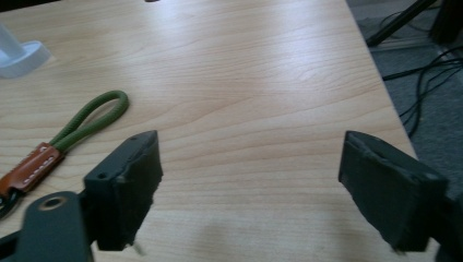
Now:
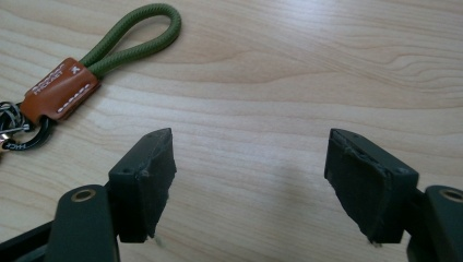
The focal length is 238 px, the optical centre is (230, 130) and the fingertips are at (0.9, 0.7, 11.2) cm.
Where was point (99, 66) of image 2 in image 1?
[62, 142]
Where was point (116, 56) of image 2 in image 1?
[75, 132]
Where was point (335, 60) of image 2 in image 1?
[250, 90]
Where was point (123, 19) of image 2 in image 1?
[84, 107]
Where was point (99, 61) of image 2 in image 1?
[62, 139]
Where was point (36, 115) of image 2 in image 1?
[5, 188]
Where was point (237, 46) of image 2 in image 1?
[171, 103]
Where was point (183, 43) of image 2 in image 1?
[131, 112]
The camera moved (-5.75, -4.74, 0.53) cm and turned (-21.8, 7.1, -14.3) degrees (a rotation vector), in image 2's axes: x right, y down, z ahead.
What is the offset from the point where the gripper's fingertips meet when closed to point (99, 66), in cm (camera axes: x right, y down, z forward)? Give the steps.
Match in image 1: (62, 142)
Lens distortion: small
With the camera's turn undone = (62, 142) rotated by (21.8, -7.1, 14.3) degrees = (8, -12)
Disparity in x = 8 - 99 = -91 px
Pixels from centre = 8 - 230 = -222 px
Depth = (focal length × move right - pixels from centre × move ahead) / disparity = (238 × (-5.75) - (-222) × 0.53) / (-91) = (-1368.5 - (-117.66)) / (-91) = -1250.84 / (-91) = 13.7 cm
Right of the camera = (x - centre x) × depth / focal length = (99 - 230) × 13.7 / 238 = -7.5 cm
Down from the camera = (y - centre y) × depth / focal length = (66 - 130) × 13.7 / 238 = -3.7 cm
From the fingertips = (right, down, depth) - fingertips = (-7.5, -3.7, 13.7) - (0.9, 0.7, 11.2) = (-8.4, -4.4, 2.5) cm
Is that point where the fingertips would close? no
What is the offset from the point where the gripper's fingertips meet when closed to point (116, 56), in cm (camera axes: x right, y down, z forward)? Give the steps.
Match in image 1: (75, 132)
Lens distortion: small
With the camera's turn undone = (75, 132) rotated by (21.8, -7.1, 14.3) degrees = (25, -20)
Disparity in x = 25 - 116 = -91 px
Pixels from centre = 25 - 230 = -205 px
Depth = (focal length × move right - pixels from centre × move ahead) / disparity = (238 × (-5.75) - (-205) × 0.53) / (-91) = (-1368.5 - (-108.65)) / (-91) = -1259.85 / (-91) = 13.8 cm
Right of the camera = (x - centre x) × depth / focal length = (116 - 230) × 13.8 / 238 = -6.6 cm
Down from the camera = (y - centre y) × depth / focal length = (56 - 130) × 13.8 / 238 = -4.3 cm
From the fingertips = (right, down, depth) - fingertips = (-6.6, -4.3, 13.8) - (0.9, 0.7, 11.2) = (-7.5, -5.0, 2.6) cm
Is that point where the fingertips would close? no
